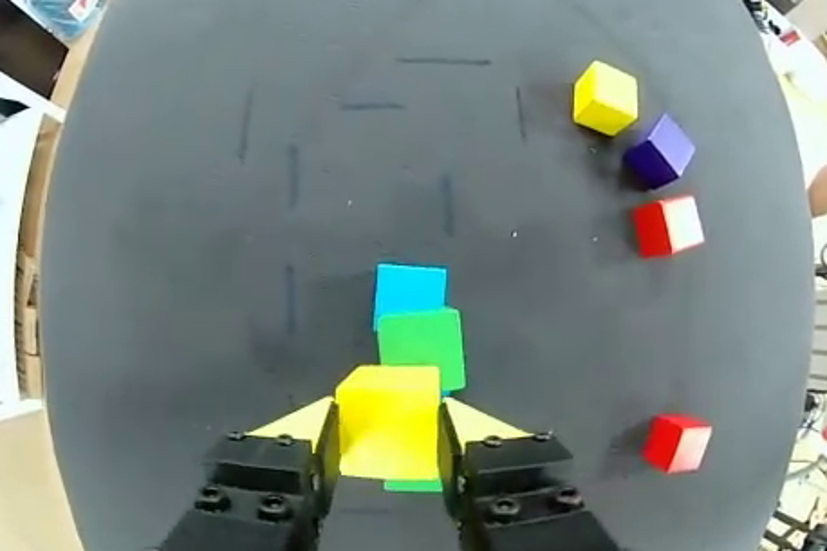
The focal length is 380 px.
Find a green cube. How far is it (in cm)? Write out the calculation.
Location: (416, 336)
Edge pixels: (379, 357), (462, 348)
Size in the image = sqrt((462 - 379)^2 + (357 - 348)^2) = 83 px
Physical size: about 3.0 cm
Distance from the camera = focal length * physical size / size in the image = 380 * 3.0 / 83 = 13.7 cm
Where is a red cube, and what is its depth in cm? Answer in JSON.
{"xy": [669, 224], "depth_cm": 16.4}
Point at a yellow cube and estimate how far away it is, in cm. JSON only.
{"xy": [605, 89], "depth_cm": 17.1}
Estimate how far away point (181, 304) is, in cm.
19.7
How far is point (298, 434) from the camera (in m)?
0.080
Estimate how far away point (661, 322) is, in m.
0.188
